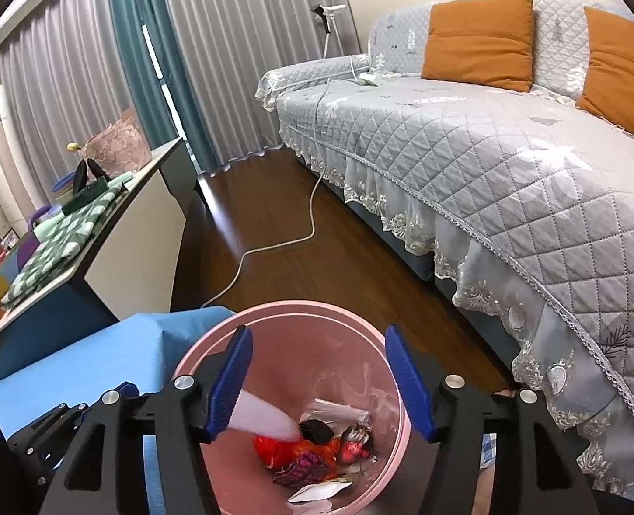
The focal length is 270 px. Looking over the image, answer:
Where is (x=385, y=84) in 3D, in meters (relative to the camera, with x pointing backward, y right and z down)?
(-0.819, 0.250, -0.638)

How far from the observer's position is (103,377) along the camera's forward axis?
0.719 ft

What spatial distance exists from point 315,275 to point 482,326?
0.457 metres

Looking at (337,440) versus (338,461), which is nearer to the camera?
(338,461)

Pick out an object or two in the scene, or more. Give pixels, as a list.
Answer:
- pink bin (399, 419)

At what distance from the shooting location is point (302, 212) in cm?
103.3

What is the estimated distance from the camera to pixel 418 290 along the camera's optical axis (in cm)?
60.6

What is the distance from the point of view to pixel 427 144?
13.86 inches

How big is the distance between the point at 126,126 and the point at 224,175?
3.898 ft

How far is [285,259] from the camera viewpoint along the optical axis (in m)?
0.829

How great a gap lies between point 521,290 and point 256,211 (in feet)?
3.433

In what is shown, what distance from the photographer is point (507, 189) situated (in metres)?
0.239

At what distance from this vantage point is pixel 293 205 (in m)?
1.096

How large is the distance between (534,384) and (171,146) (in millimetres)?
1261

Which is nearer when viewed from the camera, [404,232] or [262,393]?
[262,393]

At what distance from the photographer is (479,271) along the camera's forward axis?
337 mm

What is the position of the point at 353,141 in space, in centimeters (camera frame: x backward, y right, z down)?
(-58.7, 8.5, -27.3)

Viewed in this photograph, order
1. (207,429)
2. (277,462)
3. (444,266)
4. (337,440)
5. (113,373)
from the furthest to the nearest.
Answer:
(444,266) → (337,440) → (277,462) → (113,373) → (207,429)
